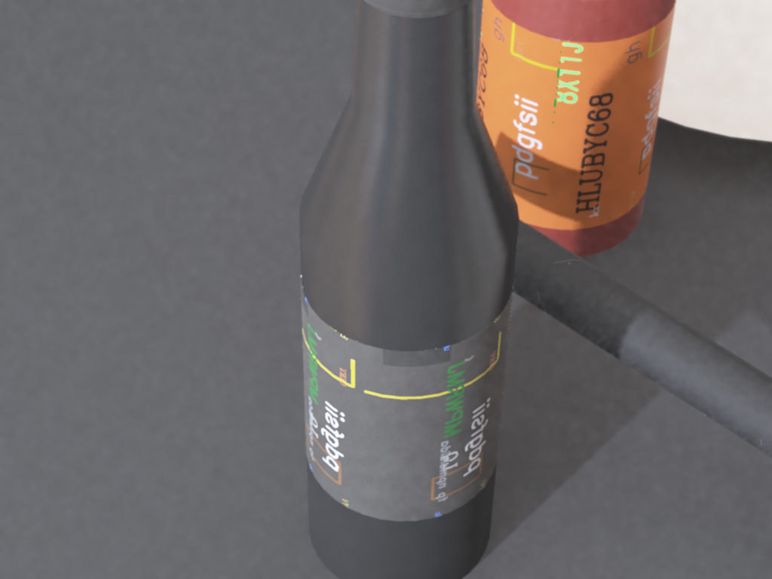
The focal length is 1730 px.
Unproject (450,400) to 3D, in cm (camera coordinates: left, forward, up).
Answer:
(-1.8, 48.5, -3.1)

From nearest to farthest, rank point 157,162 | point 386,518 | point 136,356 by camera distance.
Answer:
point 386,518 → point 136,356 → point 157,162

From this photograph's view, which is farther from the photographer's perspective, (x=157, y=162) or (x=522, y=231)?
(x=157, y=162)

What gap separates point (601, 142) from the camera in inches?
24.37

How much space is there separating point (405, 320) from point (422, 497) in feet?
0.251

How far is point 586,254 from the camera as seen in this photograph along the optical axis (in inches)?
25.93

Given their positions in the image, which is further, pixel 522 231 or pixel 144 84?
pixel 144 84

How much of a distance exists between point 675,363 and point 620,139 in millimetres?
105

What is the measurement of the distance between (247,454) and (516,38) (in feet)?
0.558

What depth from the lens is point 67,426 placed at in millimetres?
596

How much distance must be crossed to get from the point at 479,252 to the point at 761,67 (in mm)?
326

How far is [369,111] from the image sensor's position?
43.2 centimetres

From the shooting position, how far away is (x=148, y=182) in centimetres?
68.6

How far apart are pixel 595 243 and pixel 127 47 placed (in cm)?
22.9

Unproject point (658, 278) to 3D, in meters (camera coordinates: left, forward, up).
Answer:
(-0.103, 0.651, 0.004)

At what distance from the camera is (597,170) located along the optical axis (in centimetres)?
62.8

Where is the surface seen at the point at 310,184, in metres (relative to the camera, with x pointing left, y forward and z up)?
(0.020, 0.466, 0.028)

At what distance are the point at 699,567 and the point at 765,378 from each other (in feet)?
0.213

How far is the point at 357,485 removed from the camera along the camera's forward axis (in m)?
0.513

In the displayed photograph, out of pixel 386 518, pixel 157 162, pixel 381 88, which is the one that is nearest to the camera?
pixel 381 88

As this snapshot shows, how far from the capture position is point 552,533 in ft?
1.860

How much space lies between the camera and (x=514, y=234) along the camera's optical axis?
1.525 feet

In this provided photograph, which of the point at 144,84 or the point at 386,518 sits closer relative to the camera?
the point at 386,518
